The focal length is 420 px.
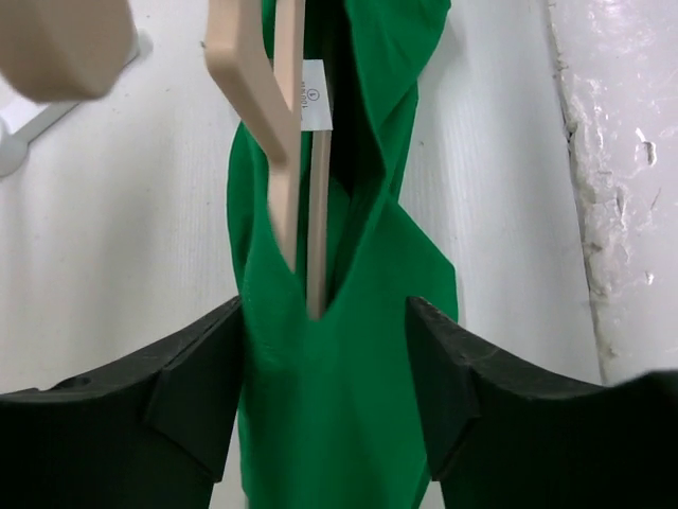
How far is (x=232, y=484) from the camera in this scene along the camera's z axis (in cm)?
33.4

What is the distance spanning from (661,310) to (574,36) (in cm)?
22.9

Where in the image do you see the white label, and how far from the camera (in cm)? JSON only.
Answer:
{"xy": [315, 95], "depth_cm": 16.3}

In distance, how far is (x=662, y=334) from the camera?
0.977 feet

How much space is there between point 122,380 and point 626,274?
13.53 inches

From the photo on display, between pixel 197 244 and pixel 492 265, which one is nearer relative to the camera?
pixel 492 265

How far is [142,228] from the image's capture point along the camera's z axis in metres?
0.381

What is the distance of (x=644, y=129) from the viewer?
321 mm

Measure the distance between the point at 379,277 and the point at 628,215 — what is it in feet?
0.647

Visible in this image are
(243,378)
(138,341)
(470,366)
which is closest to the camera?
(470,366)

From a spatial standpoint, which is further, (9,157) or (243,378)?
(9,157)

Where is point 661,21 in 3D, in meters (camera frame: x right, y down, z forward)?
(0.257, -0.192, 0.331)

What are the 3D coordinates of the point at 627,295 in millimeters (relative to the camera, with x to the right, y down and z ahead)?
(213, 26, 305)

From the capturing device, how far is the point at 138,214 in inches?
15.11

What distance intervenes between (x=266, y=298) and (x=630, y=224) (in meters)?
0.311

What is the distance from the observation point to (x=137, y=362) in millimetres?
88

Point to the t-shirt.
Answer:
[339, 413]

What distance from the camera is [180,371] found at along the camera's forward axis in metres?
0.088

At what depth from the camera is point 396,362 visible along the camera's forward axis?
0.292 m
